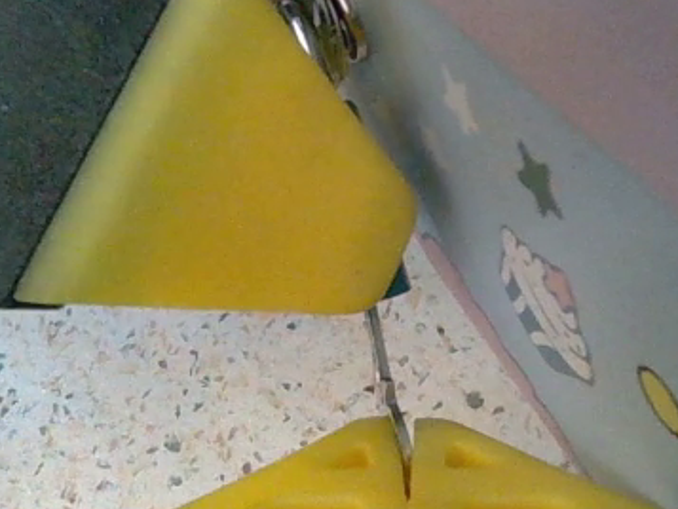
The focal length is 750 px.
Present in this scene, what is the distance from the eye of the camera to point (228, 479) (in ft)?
0.551

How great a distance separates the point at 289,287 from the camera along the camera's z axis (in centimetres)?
7.6

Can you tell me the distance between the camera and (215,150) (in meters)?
0.066

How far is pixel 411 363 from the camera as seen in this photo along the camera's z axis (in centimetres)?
16.3

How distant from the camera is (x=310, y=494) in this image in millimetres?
75

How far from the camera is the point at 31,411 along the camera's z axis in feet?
0.649

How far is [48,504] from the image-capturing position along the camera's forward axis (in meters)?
0.184

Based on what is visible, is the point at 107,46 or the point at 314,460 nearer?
the point at 107,46

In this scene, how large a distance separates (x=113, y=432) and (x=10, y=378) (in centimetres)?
3.9

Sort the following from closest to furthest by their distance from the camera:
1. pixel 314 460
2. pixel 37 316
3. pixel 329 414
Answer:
1. pixel 314 460
2. pixel 329 414
3. pixel 37 316

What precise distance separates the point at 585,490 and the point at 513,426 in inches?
3.03

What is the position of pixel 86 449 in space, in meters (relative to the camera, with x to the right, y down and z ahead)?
(-0.060, 0.046, 0.186)

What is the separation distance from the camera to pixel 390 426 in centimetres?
8.9

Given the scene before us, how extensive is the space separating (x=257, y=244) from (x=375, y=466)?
0.089 ft

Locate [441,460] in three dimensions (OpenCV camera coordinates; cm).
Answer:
(1.1, 2.2, 8.1)

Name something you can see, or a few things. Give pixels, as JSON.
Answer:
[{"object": "key", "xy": [384, 377]}]

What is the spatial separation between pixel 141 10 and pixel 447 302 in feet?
0.377
